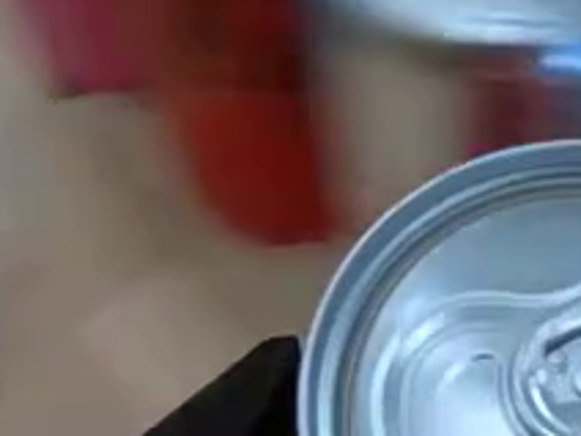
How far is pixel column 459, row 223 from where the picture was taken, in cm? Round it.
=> 9 centimeters.
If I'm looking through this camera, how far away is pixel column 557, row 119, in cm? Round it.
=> 15 centimeters.
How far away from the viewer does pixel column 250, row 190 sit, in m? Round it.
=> 0.24 meters.
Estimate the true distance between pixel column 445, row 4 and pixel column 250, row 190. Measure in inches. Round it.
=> 4 inches.
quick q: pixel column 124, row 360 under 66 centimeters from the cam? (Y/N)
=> Y.
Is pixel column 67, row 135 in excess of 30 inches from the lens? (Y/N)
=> N.
